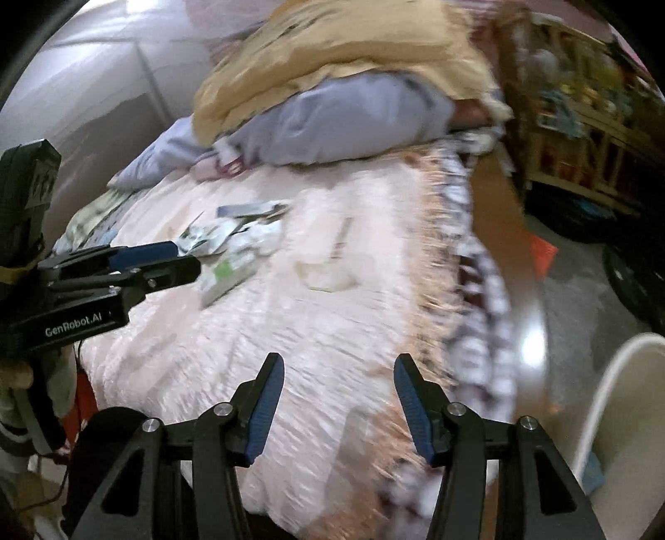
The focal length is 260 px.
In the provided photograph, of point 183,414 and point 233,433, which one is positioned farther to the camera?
point 183,414

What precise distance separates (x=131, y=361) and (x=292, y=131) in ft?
1.287

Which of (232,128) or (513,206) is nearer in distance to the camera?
(513,206)

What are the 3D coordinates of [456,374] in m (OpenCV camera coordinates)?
(0.073, 0.048, 0.137)

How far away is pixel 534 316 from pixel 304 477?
204mm

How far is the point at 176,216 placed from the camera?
0.460 m

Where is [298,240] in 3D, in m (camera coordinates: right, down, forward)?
(-0.040, -0.060, 0.278)

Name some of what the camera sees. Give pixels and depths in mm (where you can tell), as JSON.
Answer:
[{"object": "orange box", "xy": [545, 254], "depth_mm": 564}, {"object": "wooden side rail", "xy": [511, 249], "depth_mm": 201}, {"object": "wooden crib", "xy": [582, 108]}, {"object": "white bin", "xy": [624, 416]}]

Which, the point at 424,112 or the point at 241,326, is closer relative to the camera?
the point at 241,326

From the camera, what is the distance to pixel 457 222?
22.0cm

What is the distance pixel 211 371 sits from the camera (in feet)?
0.644

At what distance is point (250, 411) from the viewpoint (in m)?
0.077

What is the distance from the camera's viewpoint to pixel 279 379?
4.36 inches

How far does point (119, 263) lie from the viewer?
0.141 metres

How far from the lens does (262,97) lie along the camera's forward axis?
38.2 centimetres

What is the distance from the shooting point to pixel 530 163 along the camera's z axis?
1.956ft

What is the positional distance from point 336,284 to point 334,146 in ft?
0.753

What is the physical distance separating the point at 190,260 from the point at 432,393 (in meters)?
0.158
